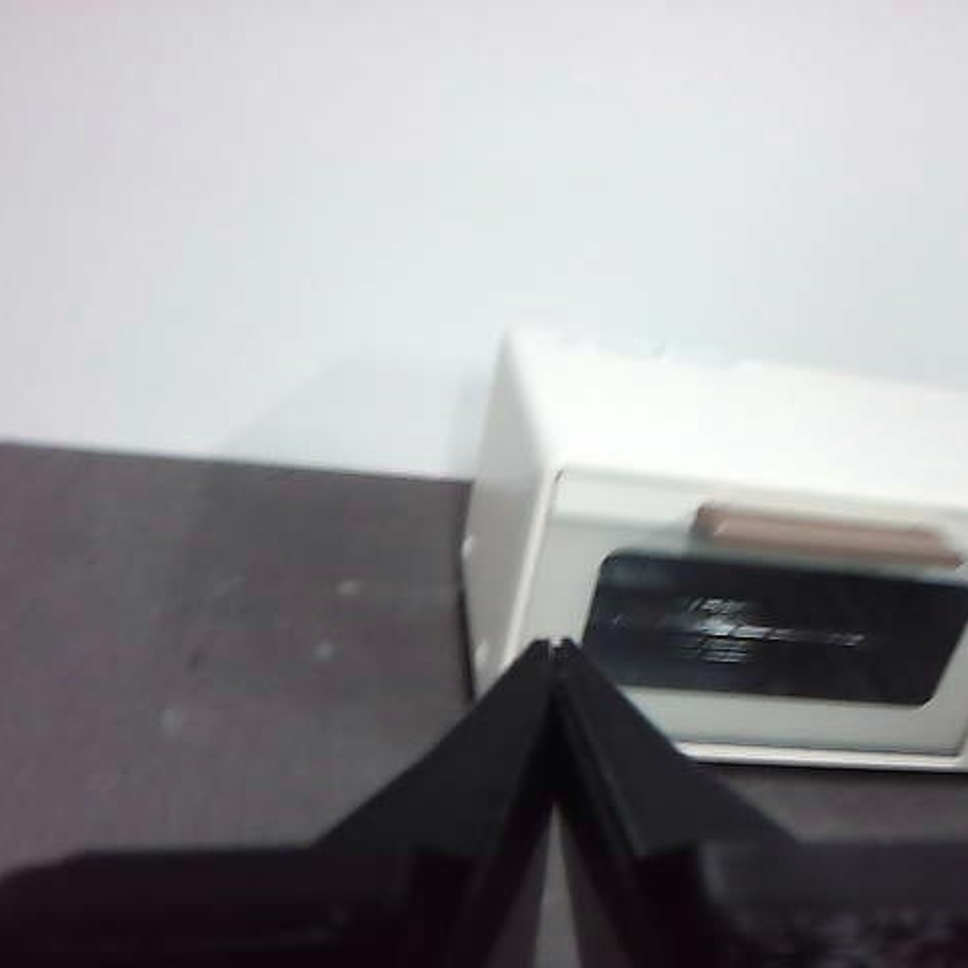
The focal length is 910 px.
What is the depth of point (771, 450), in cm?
49.2
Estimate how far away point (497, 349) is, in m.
0.802
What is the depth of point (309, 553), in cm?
69.0
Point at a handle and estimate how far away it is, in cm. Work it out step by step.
Location: (727, 525)
Edge pixels: (695, 521), (959, 552)
Apparent size = √((959 - 695)² + (552 - 521)²) = 266 px
Real size ≈ 13.6 cm
Depth = focal length · real size / apparent size = 910 · 13.6 / 266 = 46.5 cm
